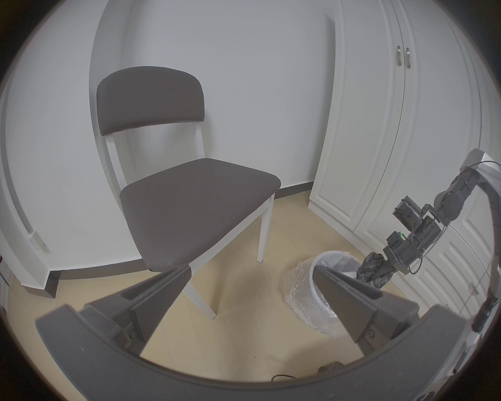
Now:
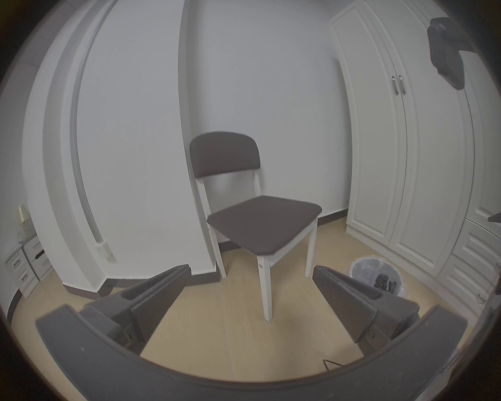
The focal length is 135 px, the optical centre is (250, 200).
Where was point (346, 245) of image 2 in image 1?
[306, 223]
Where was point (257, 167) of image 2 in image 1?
[200, 118]
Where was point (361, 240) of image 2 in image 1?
[323, 219]
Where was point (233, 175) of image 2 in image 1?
[171, 129]
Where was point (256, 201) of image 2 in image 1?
[191, 166]
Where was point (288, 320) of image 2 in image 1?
[235, 318]
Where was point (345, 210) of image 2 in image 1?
[310, 183]
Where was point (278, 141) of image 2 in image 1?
[236, 89]
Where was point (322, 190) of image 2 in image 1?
[286, 158]
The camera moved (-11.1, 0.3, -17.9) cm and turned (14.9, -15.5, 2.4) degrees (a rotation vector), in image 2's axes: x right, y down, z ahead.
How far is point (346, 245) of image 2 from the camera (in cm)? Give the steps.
Same point in image 1: (306, 223)
Lens distortion: too large to triangulate
Depth by eye ~ 86.0 cm
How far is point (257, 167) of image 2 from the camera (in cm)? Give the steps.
Same point in image 1: (200, 118)
Lens distortion: too large to triangulate
Depth by eye ~ 75.7 cm
